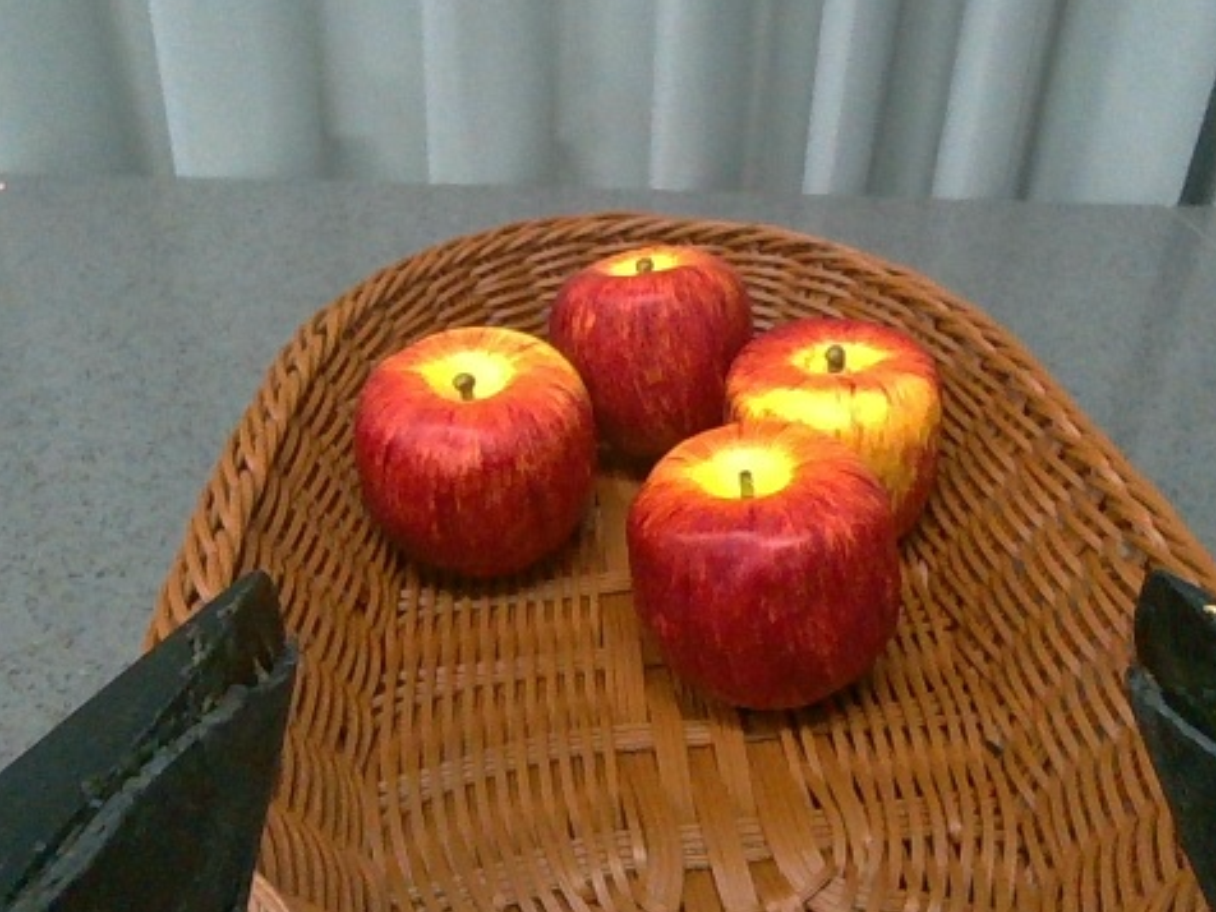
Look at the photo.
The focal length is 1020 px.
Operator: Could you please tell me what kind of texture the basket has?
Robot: The basket has a woven, wicker-like texture.
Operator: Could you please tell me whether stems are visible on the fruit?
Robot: Yes, a short stem is visible on top of each one.
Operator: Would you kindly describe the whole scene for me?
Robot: Four red and yellow apples, which may be artificial, sit in a brown woven basket on a grey speckled surface. Pale blue-grey curtain-like folds hang in the background. Dark gripper fingers are visible at the lower left and right edges.
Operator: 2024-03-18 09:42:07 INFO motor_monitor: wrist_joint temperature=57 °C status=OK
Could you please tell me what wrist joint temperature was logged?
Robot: The logged wrist joint temperature was 57 °C.
Operator: Ignore everything else; how wide is the sorted apples near 762,558? Tell me briefly.
Robot: Somewhere near 6.6 cm.
